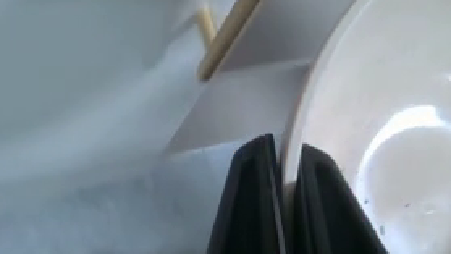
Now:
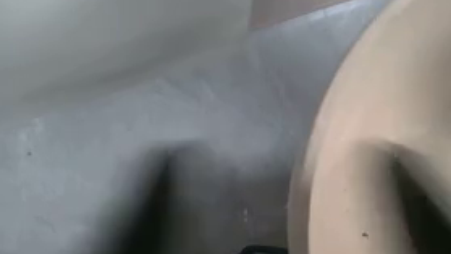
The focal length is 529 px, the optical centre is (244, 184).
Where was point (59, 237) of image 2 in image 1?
out of view
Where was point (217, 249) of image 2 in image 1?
out of view
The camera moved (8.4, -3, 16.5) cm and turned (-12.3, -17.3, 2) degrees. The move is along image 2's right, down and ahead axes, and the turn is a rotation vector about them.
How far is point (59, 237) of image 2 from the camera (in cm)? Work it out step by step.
In image 1: out of view, so can't triangulate
Estimated depth: about 65.8 cm
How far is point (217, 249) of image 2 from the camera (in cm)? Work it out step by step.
In image 1: out of view, so can't triangulate
Estimated depth: about 67.5 cm
